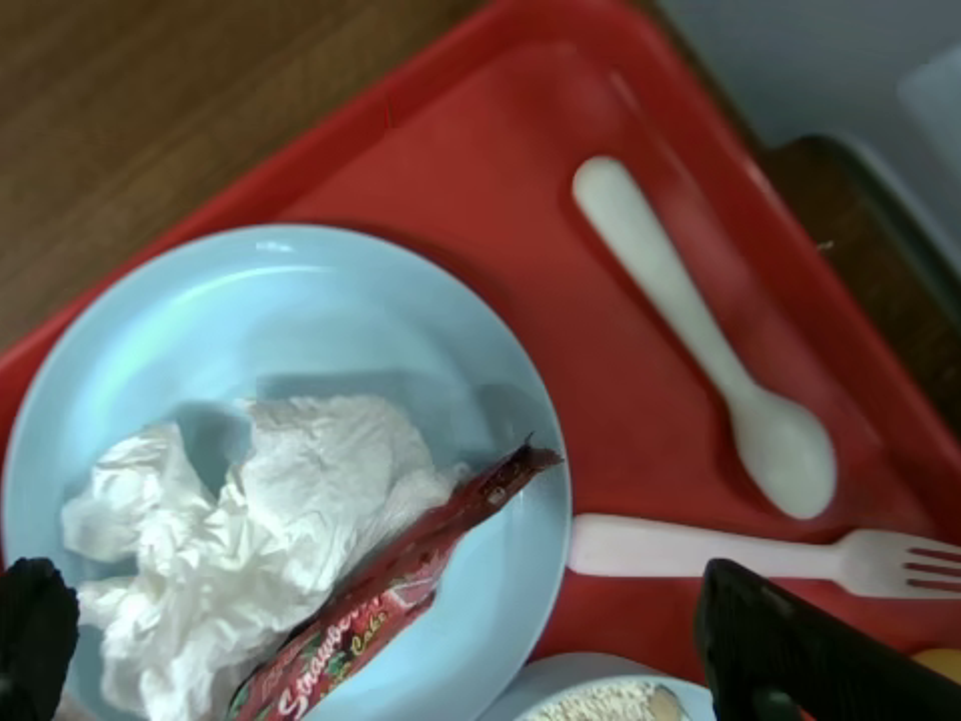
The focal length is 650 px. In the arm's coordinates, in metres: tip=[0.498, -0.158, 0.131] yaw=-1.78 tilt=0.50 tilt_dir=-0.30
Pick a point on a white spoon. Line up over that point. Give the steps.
White spoon: at (781, 439)
Where the gripper would land: (366, 484)
Gap right in the picture ≈ 0.152 m
Gap up in the picture ≈ 0.013 m
Picture right, in the arm's axes = (cos(yaw), sin(yaw)) = (cos(-1.78), sin(-1.78)) = (-0.208, -0.978)
Picture up, in the arm's axes = (-sin(yaw), cos(yaw)) = (0.978, -0.208)
Move = gap right × picture right + gap up × picture up = 0.152 × (-0.208, -0.978) + 0.013 × (0.978, -0.208) = (-0.019, -0.151) m
Target = tip + move = (0.498, -0.158) + (-0.019, -0.151) = (0.479, -0.309) m
Distance to move = √((-0.019)² + (-0.151)²) = 0.152 m
Already lined up (within 0.02 m)? 0.152 ≥ 0.02, so no
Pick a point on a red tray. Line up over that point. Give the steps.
Red tray: at (555, 83)
Where the gripper would land: (366, 484)
Gap right in the picture ≈ 0.069 m
Gap up in the picture ≈ 0.142 m
Picture right, in the arm's axes = (cos(yaw), sin(yaw)) = (cos(-1.78), sin(-1.78)) = (-0.208, -0.978)
Picture up, in the arm's axes = (-sin(yaw), cos(yaw)) = (0.978, -0.208)
Move = gap right × picture right + gap up × picture up = 0.069 × (-0.208, -0.978) + 0.142 × (0.978, -0.208) = (0.125, -0.097) m
Target = tip + move = (0.498, -0.158) + (0.125, -0.097) = (0.623, -0.255) m
Distance to move = √(0.125² + (-0.097)²) = 0.158 m
Already lined up (within 0.02 m)? 0.158 ≥ 0.02, so no
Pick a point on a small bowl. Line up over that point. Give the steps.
Small bowl: at (555, 677)
Where the gripper would land: (366, 484)
Gap right in the picture ≈ 0.064 m
Gap up in the picture ≈ -0.065 m
Picture right, in the arm's axes = (cos(yaw), sin(yaw)) = (cos(-1.78), sin(-1.78)) = (-0.208, -0.978)
Picture up, in the arm's axes = (-sin(yaw), cos(yaw)) = (0.978, -0.208)
Move = gap right × picture right + gap up × picture up = 0.064 × (-0.208, -0.978) + (-0.065) × (0.978, -0.208) = (-0.077, -0.049) m
Target = tip + move = (0.498, -0.158) + (-0.077, -0.049) = (0.421, -0.207) m
Distance to move = √((-0.077)² + (-0.049)²) = 0.091 m
Already lined up (within 0.02 m)? 0.091 ≥ 0.02, so no
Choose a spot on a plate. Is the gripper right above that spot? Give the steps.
Plate: at (279, 311)
Where the gripper would land: (366, 484)
Gap right in the picture ≈ -0.029 m
Gap up in the picture ≈ 0.056 m
Picture right, in the arm's axes = (cos(yaw), sin(yaw)) = (cos(-1.78), sin(-1.78)) = (-0.208, -0.978)
Picture up, in the arm's axes = (-sin(yaw), cos(yaw)) = (0.978, -0.208)
Move = gap right × picture right + gap up × picture up = -0.029 × (-0.208, -0.978) + 0.056 × (0.978, -0.208) = (0.061, 0.017) m
Target = tip + move = (0.498, -0.158) + (0.061, 0.017) = (0.559, -0.141) m
Distance to move = √(0.061² + 0.017²) = 0.063 m
Lined up (within 0.02 m)? 0.063 ≥ 0.02, so no
